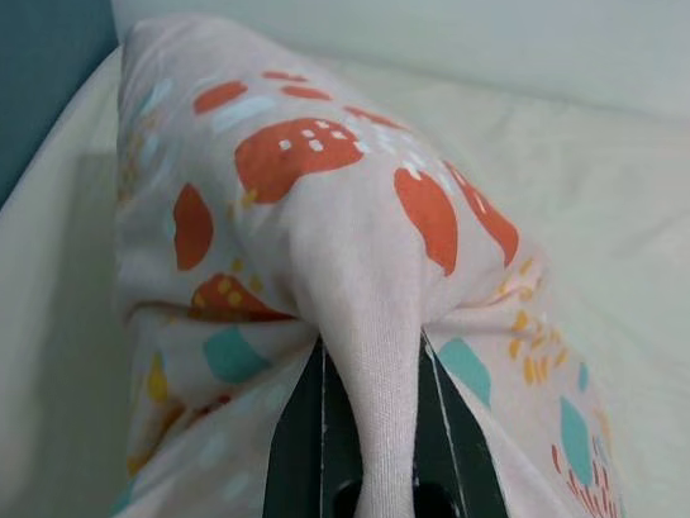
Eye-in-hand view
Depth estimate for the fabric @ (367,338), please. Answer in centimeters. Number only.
8.0
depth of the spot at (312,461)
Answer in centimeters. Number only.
6.8
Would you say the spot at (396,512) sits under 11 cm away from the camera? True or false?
true
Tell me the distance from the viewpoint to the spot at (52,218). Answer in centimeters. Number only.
53.9
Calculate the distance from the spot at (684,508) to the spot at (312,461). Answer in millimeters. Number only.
526
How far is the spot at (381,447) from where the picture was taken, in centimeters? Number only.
6.8
